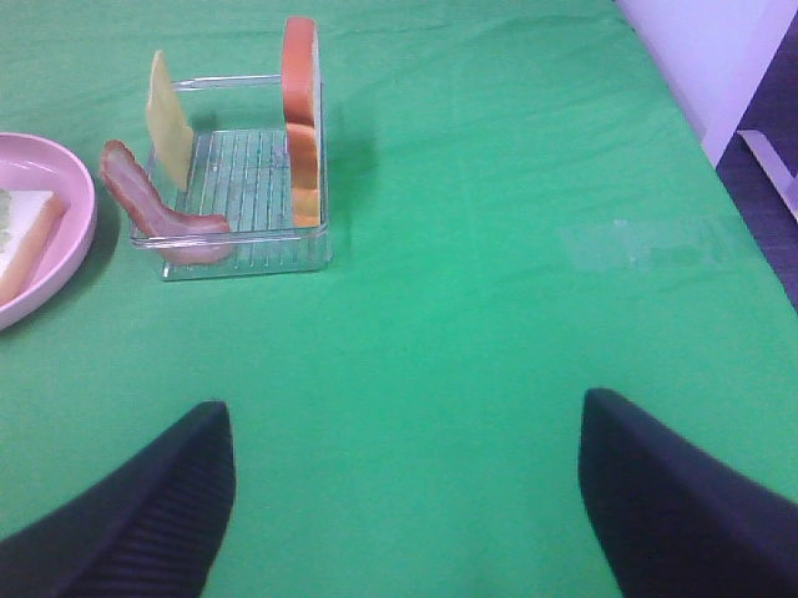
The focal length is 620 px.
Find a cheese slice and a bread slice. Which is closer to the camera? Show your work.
Cheese slice: at (170, 131), depth ≈ 50.5 cm
Bread slice: at (301, 75), depth ≈ 40.5 cm
Comparison: 40.5 < 50.5
Closer: bread slice
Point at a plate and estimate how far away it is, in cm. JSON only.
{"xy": [34, 162], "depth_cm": 51.5}
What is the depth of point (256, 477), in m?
0.363
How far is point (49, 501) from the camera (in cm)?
35.4
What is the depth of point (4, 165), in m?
0.518
